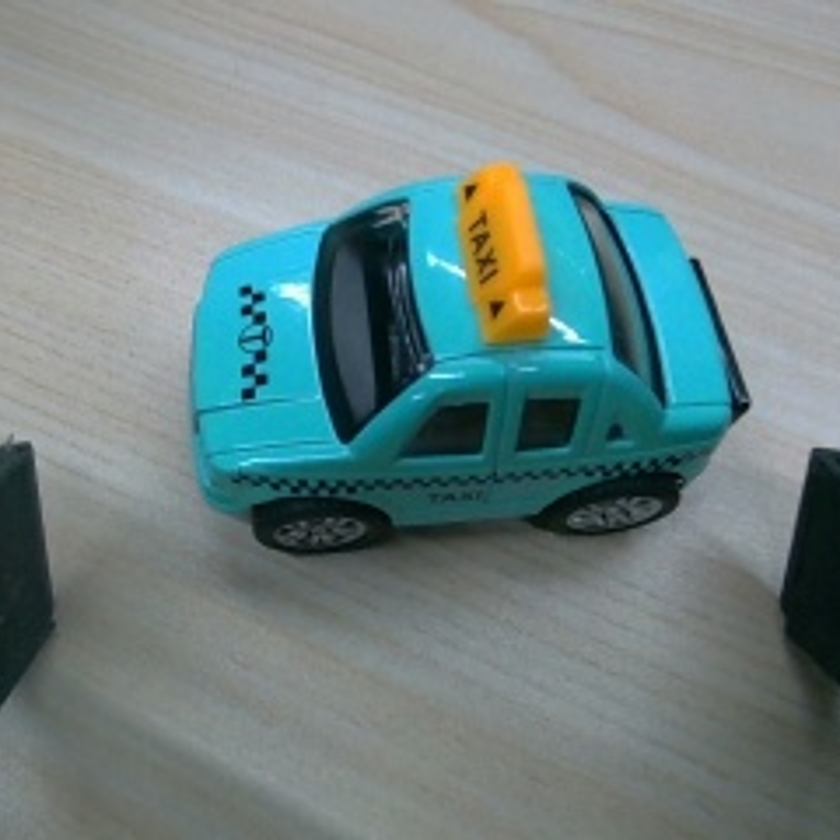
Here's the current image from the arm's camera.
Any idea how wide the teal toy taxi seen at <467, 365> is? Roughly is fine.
About 4 cm.
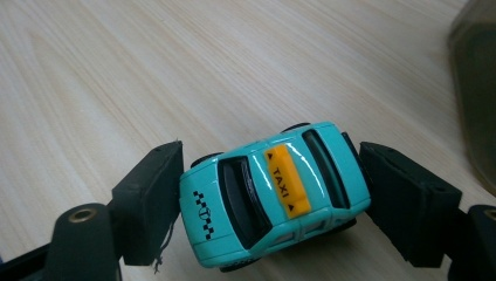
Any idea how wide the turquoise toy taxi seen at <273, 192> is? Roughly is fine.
About 3 cm.
